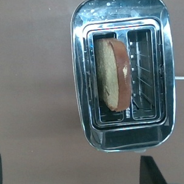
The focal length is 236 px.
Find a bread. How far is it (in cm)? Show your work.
Location: (113, 73)
Endpoints: (110, 37), (117, 111)
Size in pixels = sqrt((117 - 110)**2 + (111 - 37)**2) = 74 px
True size ~ 10.6 cm
Distance = focal length * true size / size in pixels = 236 * 10.6 / 74 = 33.8 cm
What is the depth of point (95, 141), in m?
0.377
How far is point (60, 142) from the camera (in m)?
0.568
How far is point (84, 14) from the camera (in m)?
0.350
